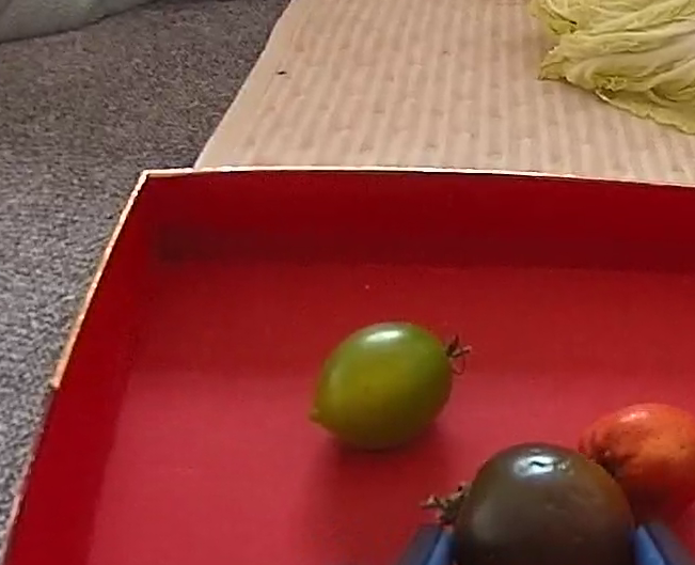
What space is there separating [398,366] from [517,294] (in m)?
0.067

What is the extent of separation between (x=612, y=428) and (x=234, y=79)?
0.258 meters

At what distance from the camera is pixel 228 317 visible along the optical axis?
0.762 feet

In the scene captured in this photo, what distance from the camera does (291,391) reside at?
212 millimetres

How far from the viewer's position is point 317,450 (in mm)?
197

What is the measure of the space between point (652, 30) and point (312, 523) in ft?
0.842

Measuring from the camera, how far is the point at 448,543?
137 millimetres

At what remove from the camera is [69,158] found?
0.320 meters

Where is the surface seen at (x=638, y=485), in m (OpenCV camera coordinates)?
(0.063, 0.045, 0.162)

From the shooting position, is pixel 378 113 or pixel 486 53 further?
pixel 486 53

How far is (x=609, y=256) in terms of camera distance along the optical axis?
0.795 ft

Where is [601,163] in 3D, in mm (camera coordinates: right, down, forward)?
(96, -47, 291)

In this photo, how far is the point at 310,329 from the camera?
228 millimetres

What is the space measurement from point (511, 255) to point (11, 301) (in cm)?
16.8

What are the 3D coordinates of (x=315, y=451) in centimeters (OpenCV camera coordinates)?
(-0.9, 4.2, 19.7)

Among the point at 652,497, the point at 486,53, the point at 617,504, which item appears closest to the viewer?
the point at 617,504

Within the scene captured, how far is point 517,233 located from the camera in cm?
24.1

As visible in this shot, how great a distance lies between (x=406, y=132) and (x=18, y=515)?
0.705 feet

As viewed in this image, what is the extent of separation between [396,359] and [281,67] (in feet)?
0.700

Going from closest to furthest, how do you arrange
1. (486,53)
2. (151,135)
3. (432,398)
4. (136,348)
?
(432,398), (136,348), (151,135), (486,53)

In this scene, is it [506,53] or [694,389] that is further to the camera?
[506,53]

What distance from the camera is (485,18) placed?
398 millimetres

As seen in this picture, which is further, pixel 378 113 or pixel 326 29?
pixel 326 29
